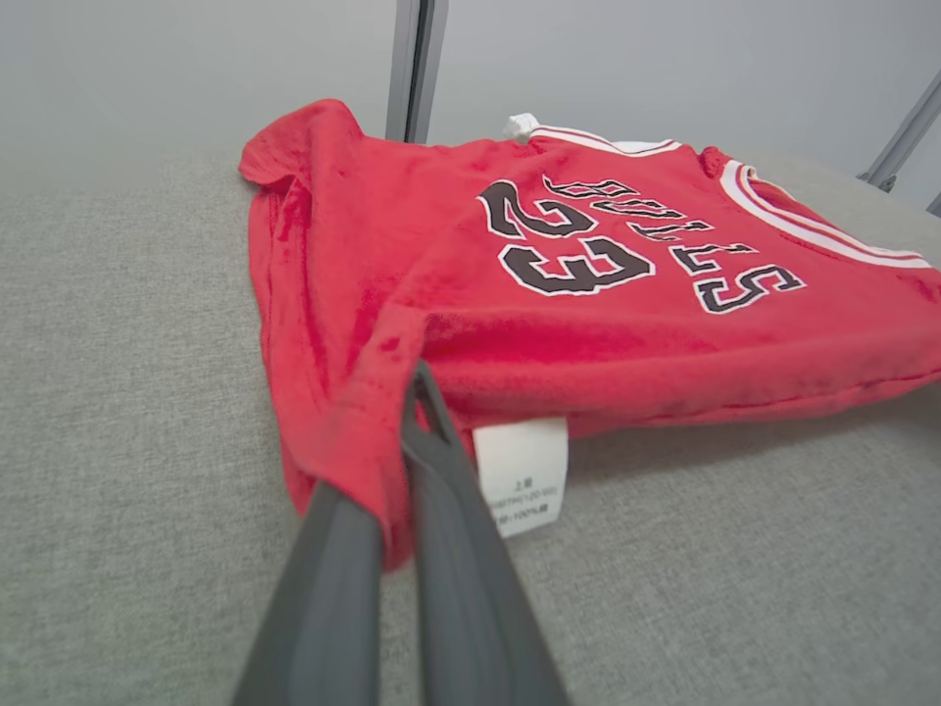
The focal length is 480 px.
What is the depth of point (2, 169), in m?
0.29
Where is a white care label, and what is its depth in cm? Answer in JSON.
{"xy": [520, 449], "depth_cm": 12.3}
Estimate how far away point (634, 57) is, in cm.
69.5
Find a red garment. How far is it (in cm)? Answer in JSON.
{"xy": [617, 290], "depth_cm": 23.3}
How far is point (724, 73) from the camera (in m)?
0.75
